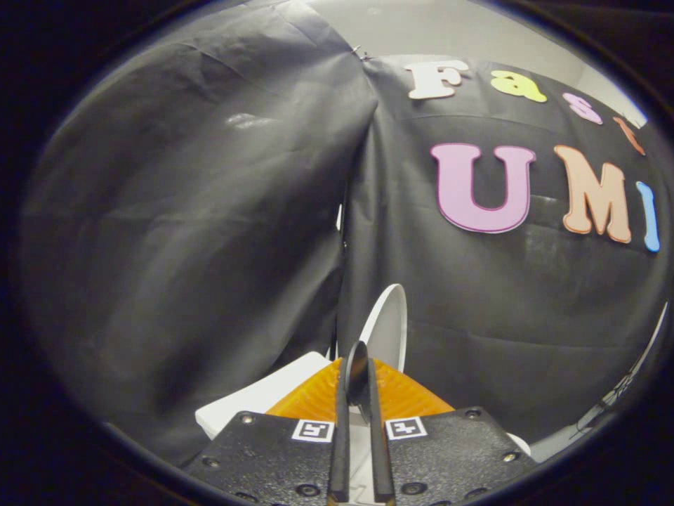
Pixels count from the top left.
- Which of the point at (505, 124) or the point at (509, 384) is the shorter distance from the camera?
= point at (509, 384)
- camera to the point at (549, 199) distance pls
(Unit: centimeters) Round it. Digits only.
= 38
- What's the 3D distance the point at (509, 384) to the point at (447, 227) (centimeters)? Round it. Digits only.
= 55
- How far into the scene is the point at (533, 193), counting from the camera (centimeters)? Round it. Digits only.
= 41
